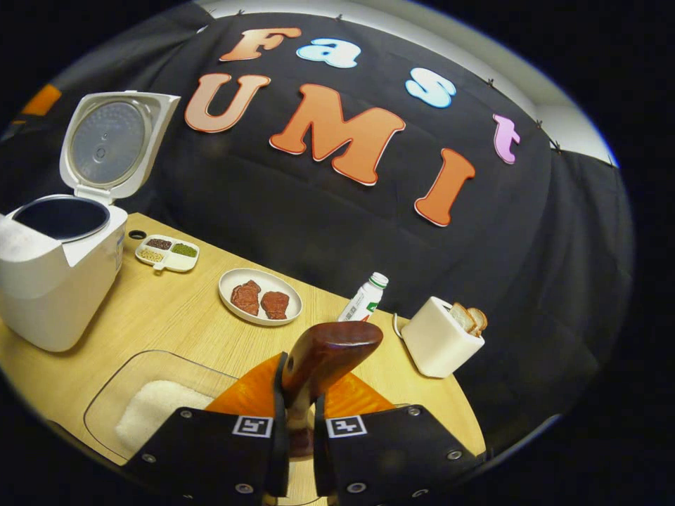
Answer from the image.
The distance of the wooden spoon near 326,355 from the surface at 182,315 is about 387 mm.
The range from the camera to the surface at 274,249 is 719 mm.
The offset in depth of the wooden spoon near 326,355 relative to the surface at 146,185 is -533 mm.
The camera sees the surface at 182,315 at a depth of 326 mm.
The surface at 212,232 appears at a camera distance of 693 mm.
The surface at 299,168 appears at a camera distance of 626 mm.
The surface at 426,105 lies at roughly 557 mm from the camera.
